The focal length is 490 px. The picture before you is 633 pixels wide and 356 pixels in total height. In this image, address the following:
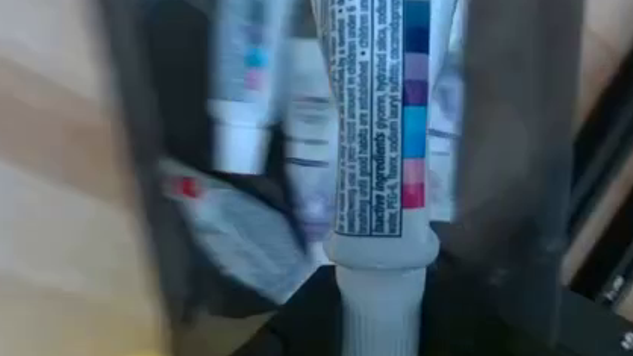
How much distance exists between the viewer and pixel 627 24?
243 mm

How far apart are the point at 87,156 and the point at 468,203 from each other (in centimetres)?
15.9

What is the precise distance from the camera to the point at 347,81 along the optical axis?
0.08 metres

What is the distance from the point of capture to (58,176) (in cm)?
19.9

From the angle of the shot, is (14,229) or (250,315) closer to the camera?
(14,229)

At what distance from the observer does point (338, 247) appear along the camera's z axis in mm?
83

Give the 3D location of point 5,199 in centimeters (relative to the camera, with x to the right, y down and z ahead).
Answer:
(-12.3, 0.9, 19.6)

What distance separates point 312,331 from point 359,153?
0.096ft

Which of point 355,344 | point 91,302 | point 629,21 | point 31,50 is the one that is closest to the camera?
point 355,344

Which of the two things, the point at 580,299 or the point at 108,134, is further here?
the point at 580,299

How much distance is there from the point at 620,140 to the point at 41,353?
29.3 centimetres

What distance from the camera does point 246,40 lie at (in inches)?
7.04

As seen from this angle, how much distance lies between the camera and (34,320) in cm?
21.0

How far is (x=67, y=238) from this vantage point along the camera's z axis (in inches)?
8.07

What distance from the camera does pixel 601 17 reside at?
23.9 cm

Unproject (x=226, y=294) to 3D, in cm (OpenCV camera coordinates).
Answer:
(-4.2, 5.4, 22.7)

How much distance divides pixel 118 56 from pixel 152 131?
3.1 cm

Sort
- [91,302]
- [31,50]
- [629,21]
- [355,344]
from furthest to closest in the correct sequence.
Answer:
1. [629,21]
2. [91,302]
3. [31,50]
4. [355,344]

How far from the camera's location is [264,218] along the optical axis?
0.646 feet

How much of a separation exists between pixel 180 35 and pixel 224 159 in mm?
52

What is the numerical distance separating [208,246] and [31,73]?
0.09 metres

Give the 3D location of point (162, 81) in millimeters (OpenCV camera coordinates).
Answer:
(-60, -38, 196)

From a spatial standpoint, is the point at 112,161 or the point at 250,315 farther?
the point at 250,315
